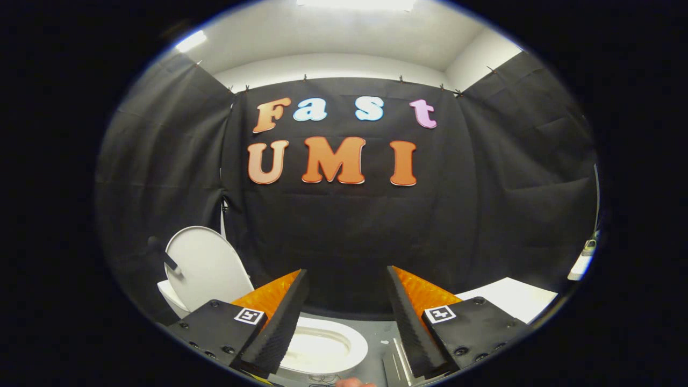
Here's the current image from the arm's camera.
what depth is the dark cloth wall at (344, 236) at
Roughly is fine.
Roughly 107 cm

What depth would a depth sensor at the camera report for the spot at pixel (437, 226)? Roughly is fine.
Roughly 103 cm

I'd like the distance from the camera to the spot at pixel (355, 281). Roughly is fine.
Roughly 108 cm

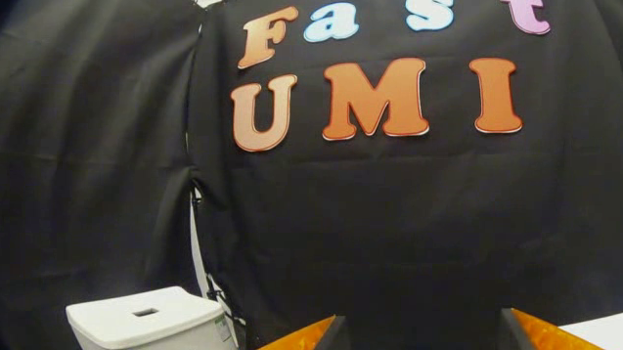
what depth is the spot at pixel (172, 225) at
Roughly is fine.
Roughly 149 cm

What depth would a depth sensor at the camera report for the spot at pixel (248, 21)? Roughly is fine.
Roughly 148 cm

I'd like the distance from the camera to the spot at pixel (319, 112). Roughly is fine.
Roughly 125 cm

